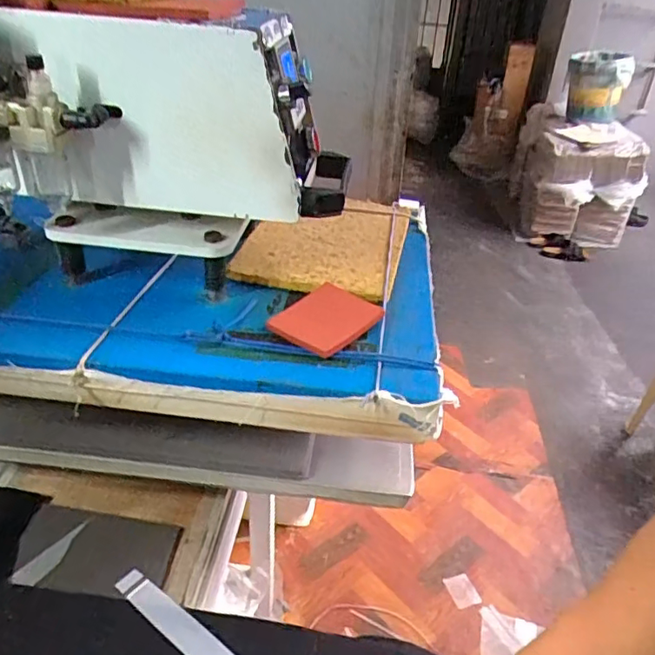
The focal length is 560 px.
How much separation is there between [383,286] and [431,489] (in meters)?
1.278

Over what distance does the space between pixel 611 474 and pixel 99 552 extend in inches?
69.65

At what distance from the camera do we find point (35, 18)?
44.0cm

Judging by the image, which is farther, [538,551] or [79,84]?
[538,551]

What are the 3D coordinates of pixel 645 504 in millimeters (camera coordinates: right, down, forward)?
(996, 554, 1759)

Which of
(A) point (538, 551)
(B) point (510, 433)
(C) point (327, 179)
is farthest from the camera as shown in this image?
(B) point (510, 433)

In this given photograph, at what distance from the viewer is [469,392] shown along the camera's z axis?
2208 mm

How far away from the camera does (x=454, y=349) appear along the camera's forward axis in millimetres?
2438

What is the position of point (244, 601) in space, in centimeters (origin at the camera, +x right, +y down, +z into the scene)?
(-15.0, 49.5, 101.4)

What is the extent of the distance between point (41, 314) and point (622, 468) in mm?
1914

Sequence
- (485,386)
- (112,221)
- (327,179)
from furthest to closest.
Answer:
(485,386) → (327,179) → (112,221)

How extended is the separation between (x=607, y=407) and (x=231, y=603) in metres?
1.754

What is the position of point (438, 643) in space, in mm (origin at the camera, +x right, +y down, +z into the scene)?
(261, 745, 1327)

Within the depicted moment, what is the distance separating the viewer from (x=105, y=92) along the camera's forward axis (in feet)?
1.550

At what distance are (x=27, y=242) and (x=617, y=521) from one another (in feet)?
5.696

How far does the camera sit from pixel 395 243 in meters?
0.685

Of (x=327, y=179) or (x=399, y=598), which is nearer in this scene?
(x=327, y=179)

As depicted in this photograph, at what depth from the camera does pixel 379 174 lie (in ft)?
4.978

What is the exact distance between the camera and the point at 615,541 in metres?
1.609

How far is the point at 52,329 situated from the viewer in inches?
20.36

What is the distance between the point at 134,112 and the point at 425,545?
1.406 metres

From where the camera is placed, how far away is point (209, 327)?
52.7 centimetres
